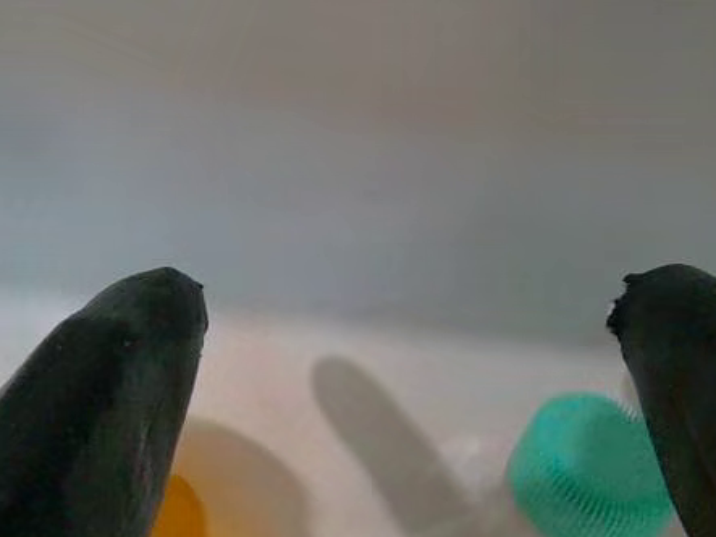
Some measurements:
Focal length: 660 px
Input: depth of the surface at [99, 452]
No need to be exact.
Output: ~0.06 m.
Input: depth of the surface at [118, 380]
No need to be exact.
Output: ~0.07 m.
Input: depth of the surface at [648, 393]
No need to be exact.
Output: ~0.09 m.
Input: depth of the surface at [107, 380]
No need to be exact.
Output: ~0.07 m.
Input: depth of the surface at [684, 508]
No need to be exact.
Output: ~0.08 m.
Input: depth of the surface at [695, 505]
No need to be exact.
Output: ~0.08 m.
